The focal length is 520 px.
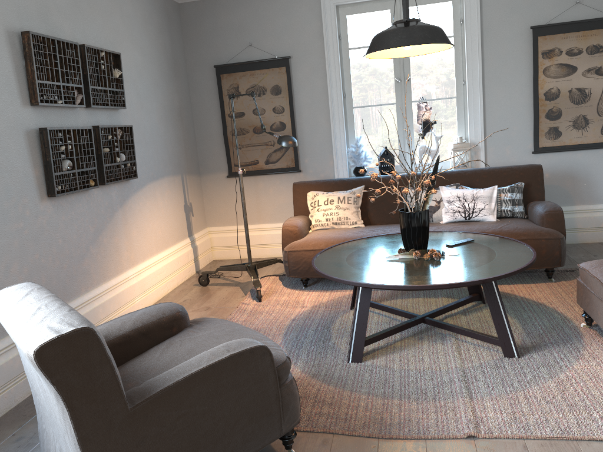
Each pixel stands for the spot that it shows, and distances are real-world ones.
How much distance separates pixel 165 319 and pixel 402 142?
3.45 meters

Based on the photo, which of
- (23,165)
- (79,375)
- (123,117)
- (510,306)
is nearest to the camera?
(79,375)

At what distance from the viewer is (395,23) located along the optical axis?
289 centimetres

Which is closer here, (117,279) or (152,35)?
(117,279)

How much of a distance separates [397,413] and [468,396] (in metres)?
0.35

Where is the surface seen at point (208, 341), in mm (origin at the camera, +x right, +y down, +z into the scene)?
(-396, 503, 2218)

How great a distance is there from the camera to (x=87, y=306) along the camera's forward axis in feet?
11.3

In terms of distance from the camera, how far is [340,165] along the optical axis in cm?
522

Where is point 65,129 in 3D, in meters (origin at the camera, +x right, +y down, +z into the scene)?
(-1.46, -0.58, 3.23)

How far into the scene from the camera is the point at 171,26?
16.5ft

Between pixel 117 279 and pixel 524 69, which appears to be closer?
pixel 117 279

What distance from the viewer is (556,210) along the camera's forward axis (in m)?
3.88

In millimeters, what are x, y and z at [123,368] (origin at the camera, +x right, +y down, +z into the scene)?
(-736, 604, 2158)

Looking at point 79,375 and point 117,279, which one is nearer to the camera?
point 79,375

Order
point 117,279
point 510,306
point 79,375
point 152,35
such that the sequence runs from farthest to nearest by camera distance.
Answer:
point 152,35, point 117,279, point 510,306, point 79,375

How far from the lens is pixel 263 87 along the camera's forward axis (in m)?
5.20

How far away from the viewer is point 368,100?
5.12 metres

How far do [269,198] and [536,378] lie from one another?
3.43 m

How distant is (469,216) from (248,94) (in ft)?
6.53

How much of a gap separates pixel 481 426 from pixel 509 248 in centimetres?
126

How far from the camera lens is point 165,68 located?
4.86 meters

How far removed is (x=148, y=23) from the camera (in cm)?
456

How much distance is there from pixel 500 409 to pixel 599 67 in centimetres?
366
